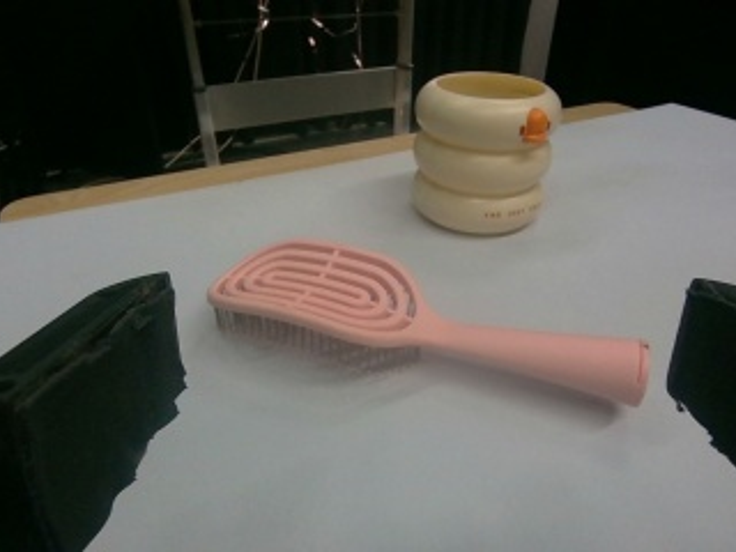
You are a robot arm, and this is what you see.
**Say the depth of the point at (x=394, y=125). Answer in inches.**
Around 80.4in.

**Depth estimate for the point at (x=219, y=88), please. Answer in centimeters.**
I'd say 168.5cm.

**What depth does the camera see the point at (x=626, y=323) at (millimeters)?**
Roughly 291mm from the viewpoint.

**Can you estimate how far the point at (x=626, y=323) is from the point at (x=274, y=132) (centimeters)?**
roughly 208.3cm

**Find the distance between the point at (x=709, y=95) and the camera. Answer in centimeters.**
Roughly 96.5cm.

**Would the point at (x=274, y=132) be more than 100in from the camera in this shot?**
No.

